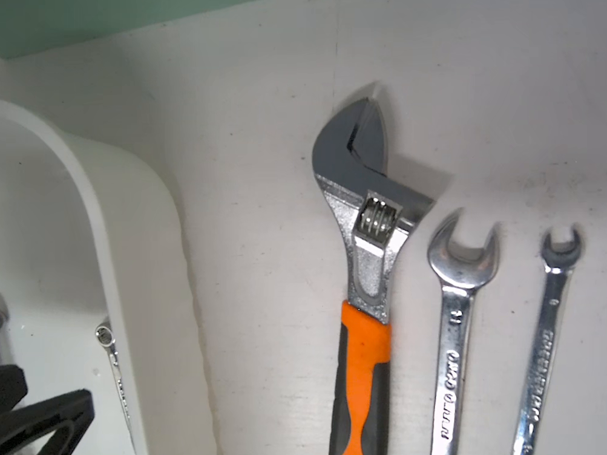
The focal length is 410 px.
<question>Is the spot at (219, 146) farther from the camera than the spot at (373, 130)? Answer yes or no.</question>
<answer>Yes.</answer>
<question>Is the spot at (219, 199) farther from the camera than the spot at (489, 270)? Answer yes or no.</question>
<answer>Yes.</answer>
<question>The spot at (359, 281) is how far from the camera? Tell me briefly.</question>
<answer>The spot at (359, 281) has a depth from the camera of 17.7 cm.</answer>
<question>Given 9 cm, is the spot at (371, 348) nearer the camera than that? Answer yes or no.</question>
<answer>No.</answer>
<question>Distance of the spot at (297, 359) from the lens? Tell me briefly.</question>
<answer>From the lens, the spot at (297, 359) is about 19.8 cm away.</answer>
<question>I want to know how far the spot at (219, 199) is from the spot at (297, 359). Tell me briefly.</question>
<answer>The distance separating the spot at (219, 199) and the spot at (297, 359) is roughly 8.3 cm.</answer>
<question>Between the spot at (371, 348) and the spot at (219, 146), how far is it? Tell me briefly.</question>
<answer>The real-world distance between the spot at (219, 146) and the spot at (371, 348) is approximately 11.3 cm.</answer>
